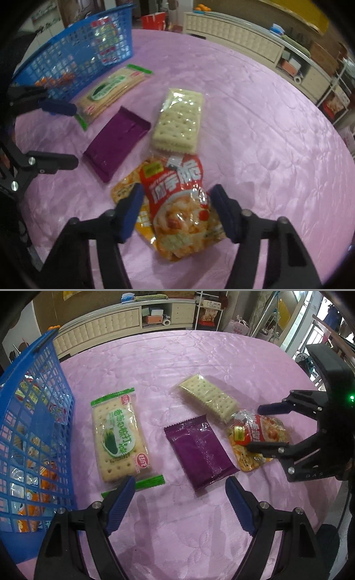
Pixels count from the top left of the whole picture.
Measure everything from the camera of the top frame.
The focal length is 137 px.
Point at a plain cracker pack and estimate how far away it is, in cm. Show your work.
Pixel: (177, 122)
Edges: (157, 117), (200, 124)
Apparent span = sqrt((200 - 157)**2 + (124 - 117)**2) = 44 px
True span ~ 4.1 cm
Depth = focal length * true span / apparent span = 137 * 4.1 / 44 = 12.8 cm
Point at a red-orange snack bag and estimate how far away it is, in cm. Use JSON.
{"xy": [177, 200], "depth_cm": 9.4}
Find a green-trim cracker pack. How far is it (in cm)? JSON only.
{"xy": [111, 89], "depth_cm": 15.7}
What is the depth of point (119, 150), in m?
0.128
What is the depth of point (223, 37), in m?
0.976
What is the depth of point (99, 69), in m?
0.177
